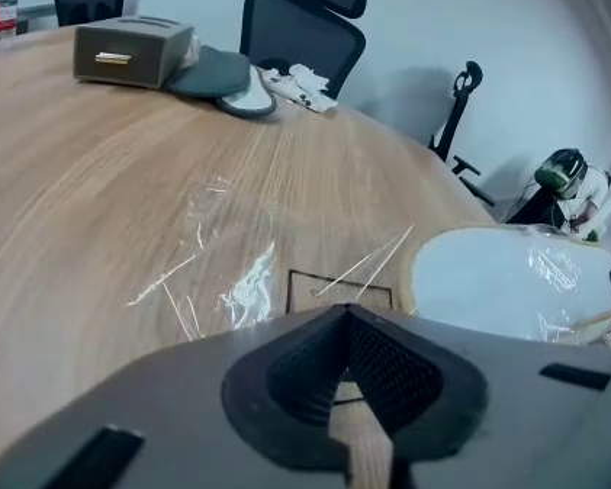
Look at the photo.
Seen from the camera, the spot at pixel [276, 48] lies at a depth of 62.2 centimetres.
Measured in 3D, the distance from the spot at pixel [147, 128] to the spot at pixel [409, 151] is 53.4 centimetres.
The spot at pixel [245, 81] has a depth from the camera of 27.3 centimetres.
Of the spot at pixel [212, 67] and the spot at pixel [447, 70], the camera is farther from the spot at pixel [447, 70].
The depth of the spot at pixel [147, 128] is 16.9 centimetres.
